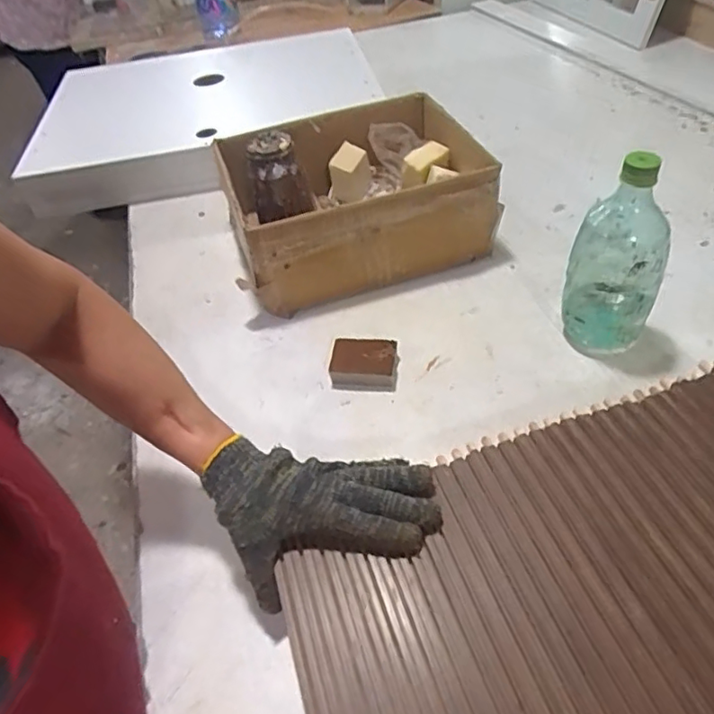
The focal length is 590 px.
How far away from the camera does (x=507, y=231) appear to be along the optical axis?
85.9 cm

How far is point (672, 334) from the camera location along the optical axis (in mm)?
675

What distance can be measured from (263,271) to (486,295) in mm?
273

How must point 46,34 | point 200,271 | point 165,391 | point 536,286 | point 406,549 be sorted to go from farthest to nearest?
point 46,34
point 200,271
point 536,286
point 165,391
point 406,549

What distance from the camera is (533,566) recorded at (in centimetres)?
43.4

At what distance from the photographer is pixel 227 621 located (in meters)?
0.475

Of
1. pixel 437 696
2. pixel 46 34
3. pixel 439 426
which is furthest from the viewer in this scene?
pixel 46 34

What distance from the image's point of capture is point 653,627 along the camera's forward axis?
1.298ft

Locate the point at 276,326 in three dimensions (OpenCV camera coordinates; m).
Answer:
(-0.099, -0.037, 0.727)

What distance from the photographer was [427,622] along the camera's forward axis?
1.367 ft

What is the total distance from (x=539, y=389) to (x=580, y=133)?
0.636 metres

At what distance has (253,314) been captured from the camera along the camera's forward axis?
749 mm

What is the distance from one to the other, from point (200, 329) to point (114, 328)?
0.282m

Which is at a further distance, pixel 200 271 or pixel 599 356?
pixel 200 271

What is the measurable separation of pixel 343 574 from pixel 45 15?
8.486 ft

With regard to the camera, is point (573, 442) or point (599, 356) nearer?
point (573, 442)

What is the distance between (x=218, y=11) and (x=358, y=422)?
4.877ft

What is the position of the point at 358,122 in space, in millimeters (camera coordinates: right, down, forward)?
(2, -346, 876)

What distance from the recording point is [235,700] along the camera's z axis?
0.439 meters

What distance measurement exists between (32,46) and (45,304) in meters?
2.441

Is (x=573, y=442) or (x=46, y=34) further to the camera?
(x=46, y=34)

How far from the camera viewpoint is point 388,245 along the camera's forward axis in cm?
72.9

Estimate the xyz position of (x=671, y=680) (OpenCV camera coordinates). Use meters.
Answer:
(0.198, 0.204, 0.373)
